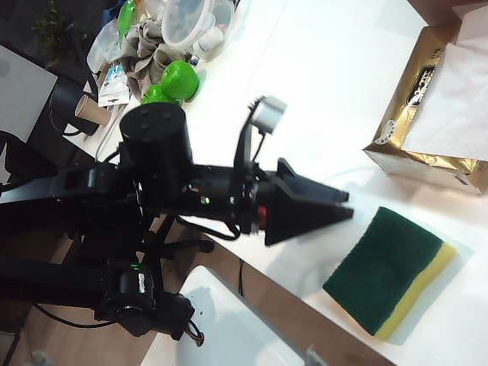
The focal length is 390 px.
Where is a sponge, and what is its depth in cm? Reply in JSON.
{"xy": [384, 268], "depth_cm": 36.3}
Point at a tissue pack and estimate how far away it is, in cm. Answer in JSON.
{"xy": [428, 113], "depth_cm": 33.9}
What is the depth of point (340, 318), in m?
0.41
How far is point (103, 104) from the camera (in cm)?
130.6
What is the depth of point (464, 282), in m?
0.33
